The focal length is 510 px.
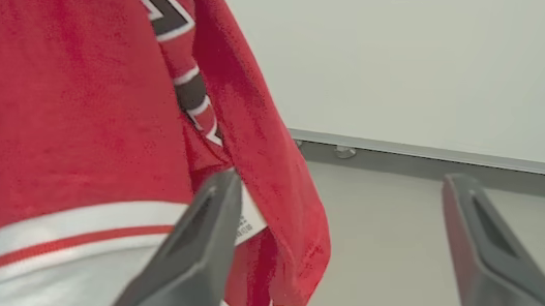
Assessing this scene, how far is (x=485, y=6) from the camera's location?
573 millimetres

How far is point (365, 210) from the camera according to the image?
29.16 inches

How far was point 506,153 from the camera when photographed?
67.1 cm

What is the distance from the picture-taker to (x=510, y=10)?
0.563 metres

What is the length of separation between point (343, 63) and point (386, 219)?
0.752ft

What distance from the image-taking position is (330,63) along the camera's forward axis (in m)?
0.701

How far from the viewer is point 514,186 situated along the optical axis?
726 millimetres

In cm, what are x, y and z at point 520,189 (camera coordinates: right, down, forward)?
(36.5, 5.5, 71.7)

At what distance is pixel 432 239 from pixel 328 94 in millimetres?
251

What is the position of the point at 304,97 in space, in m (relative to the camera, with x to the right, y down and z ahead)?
(0.048, -0.082, 0.753)

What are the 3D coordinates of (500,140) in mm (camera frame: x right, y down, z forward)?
(309, -17, 663)

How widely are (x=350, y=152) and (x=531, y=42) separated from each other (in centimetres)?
35.4

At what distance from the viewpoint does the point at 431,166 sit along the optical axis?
0.793 m

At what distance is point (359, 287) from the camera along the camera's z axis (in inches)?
24.94

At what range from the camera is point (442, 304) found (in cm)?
59.3
